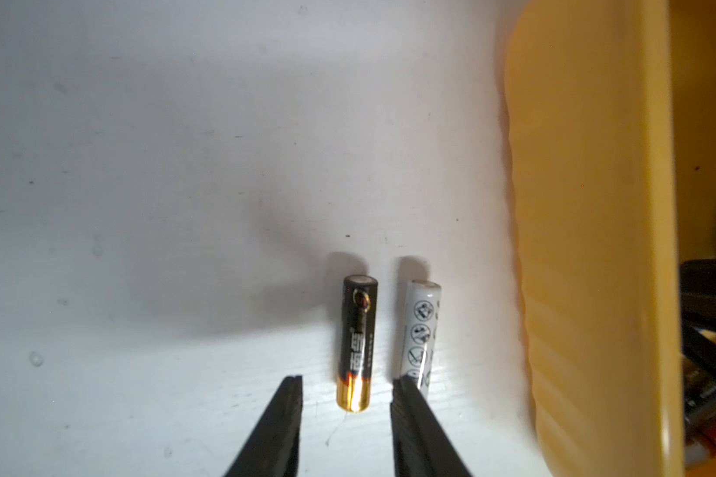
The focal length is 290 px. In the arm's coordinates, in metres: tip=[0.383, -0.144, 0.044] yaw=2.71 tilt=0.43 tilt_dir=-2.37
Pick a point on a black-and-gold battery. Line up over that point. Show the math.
Black-and-gold battery: pixel (355, 351)
Where the gripper would land: (341, 354)
Gap right in the picture ≈ 0.005 m
Gap up in the picture ≈ 0.002 m
Picture right, in the arm's axes = (cos(yaw), sin(yaw)) = (cos(2.71), sin(2.71)) = (-0.908, 0.418)
Picture up, in the arm's axes = (-sin(yaw), cos(yaw)) = (-0.418, -0.908)
Move = gap right * picture right + gap up * picture up = 0.005 * (-0.908, 0.418) + 0.002 * (-0.418, -0.908) = (-0.005, 0.000) m
Target = tip + move = (0.383, -0.144) + (-0.005, 0.000) = (0.378, -0.144) m
Length of the move = sqrt((-0.005)^2 + 0.000^2) = 0.005 m
Already lined up (within 0.02 m)? 0.005 < 0.02, so yes
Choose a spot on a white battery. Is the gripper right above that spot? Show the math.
White battery: pixel (421, 327)
Where the gripper would land: (341, 354)
Gap right in the picture ≈ 0.031 m
Gap up in the picture ≈ 0.010 m
Picture right, in the arm's axes = (cos(yaw), sin(yaw)) = (cos(2.71), sin(2.71)) = (-0.908, 0.418)
Picture up, in the arm's axes = (-sin(yaw), cos(yaw)) = (-0.418, -0.908)
Move = gap right * picture right + gap up * picture up = 0.031 * (-0.908, 0.418) + 0.010 * (-0.418, -0.908) = (-0.032, 0.004) m
Target = tip + move = (0.383, -0.144) + (-0.032, 0.004) = (0.351, -0.140) m
Length of the move = sqrt((-0.032)^2 + 0.004^2) = 0.032 m
Lined up (within 0.02 m)? 0.032 >= 0.02, so no
